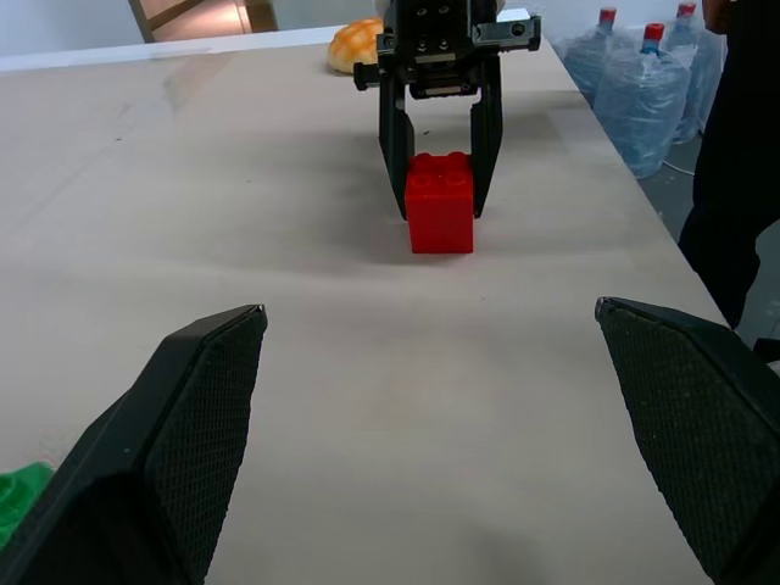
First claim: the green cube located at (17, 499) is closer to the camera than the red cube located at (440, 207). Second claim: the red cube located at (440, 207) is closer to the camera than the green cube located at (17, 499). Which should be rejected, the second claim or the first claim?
The second claim
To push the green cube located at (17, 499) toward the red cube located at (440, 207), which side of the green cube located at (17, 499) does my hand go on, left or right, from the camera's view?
Left
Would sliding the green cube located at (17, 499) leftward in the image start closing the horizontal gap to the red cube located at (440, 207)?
No
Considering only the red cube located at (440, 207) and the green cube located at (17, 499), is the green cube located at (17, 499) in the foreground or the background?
The foreground
